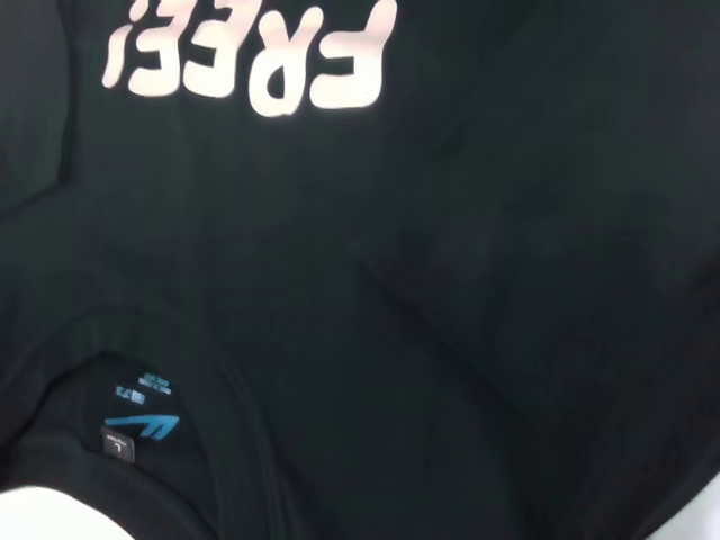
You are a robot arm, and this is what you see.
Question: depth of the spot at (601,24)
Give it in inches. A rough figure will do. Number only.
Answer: 9

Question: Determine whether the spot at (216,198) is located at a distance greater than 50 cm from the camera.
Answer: no

